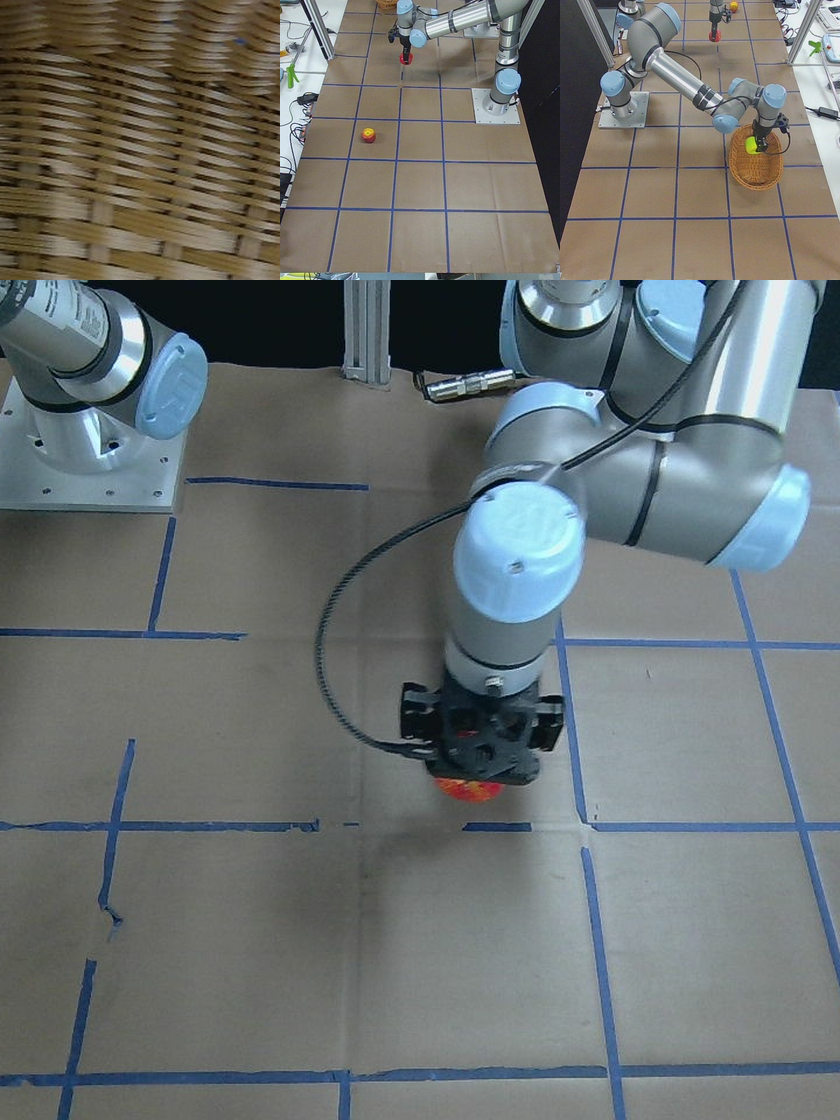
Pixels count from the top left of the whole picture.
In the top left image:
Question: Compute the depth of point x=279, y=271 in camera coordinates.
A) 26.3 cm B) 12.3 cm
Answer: A

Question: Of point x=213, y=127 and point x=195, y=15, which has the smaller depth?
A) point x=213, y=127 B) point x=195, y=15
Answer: B

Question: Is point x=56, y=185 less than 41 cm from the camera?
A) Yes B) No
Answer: A

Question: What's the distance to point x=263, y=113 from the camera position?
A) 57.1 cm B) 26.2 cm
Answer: B

